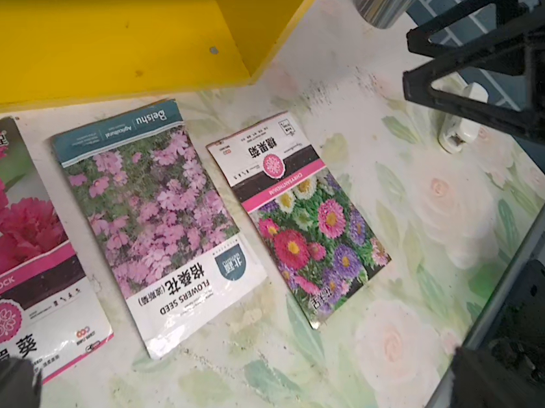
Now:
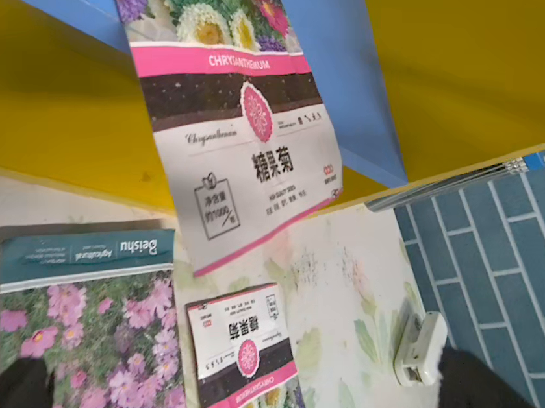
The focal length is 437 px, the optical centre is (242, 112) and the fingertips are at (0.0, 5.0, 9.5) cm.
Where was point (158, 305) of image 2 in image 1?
[178, 147]
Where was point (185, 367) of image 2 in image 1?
[215, 181]
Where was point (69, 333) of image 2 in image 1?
[117, 177]
